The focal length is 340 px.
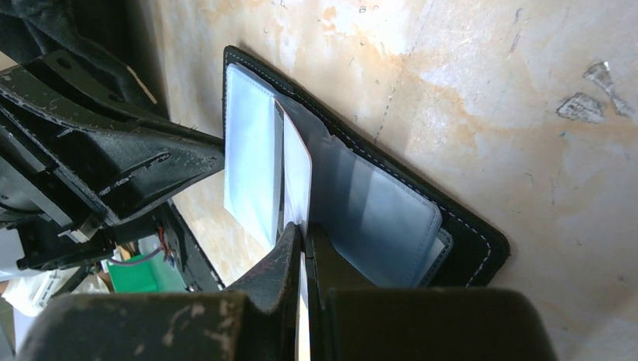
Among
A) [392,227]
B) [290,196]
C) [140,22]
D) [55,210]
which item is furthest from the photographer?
[140,22]

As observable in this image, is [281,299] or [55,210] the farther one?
[55,210]

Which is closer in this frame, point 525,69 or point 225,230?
point 525,69

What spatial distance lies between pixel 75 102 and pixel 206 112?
78 millimetres

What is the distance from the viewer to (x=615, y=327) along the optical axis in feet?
0.25

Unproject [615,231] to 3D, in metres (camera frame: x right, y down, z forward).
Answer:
(0.062, 0.011, 0.070)

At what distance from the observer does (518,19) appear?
7.4 centimetres

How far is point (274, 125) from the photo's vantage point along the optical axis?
0.504 ft

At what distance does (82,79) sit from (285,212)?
0.15 m

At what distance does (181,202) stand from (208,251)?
0.251 ft

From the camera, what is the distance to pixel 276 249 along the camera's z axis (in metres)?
0.11

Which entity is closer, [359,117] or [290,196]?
[359,117]

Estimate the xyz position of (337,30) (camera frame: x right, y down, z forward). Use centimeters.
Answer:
(0.6, -5.3, 11.8)

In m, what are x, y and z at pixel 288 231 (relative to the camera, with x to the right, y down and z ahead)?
(-0.012, 0.019, 0.130)

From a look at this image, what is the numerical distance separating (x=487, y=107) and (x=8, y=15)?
361 mm

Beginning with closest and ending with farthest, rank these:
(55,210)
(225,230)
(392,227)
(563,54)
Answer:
1. (563,54)
2. (392,227)
3. (55,210)
4. (225,230)

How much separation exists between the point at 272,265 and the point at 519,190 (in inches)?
2.64

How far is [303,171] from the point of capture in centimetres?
12.7

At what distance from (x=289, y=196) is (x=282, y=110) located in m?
0.04

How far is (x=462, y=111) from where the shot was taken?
0.09 meters

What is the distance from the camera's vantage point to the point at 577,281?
3.09 inches

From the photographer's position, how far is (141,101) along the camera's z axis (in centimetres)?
31.1

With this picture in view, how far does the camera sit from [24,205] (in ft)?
0.69
